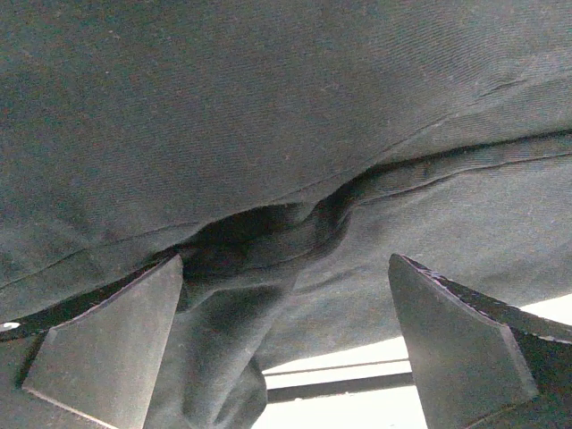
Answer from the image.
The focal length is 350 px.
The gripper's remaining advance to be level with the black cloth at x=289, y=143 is 1.0 centimeters.
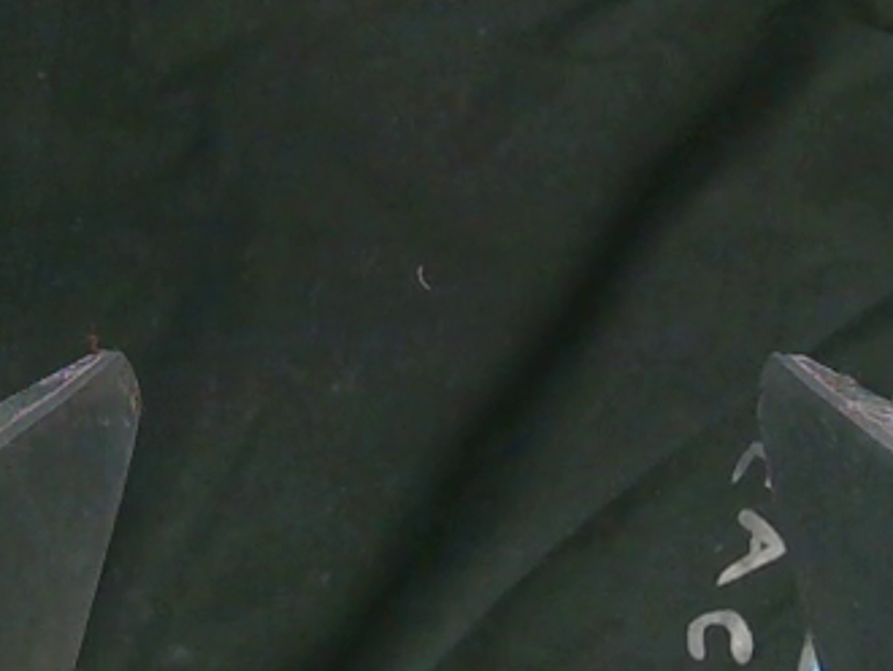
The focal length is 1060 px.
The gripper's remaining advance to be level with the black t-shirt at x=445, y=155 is 13.6 centimeters.
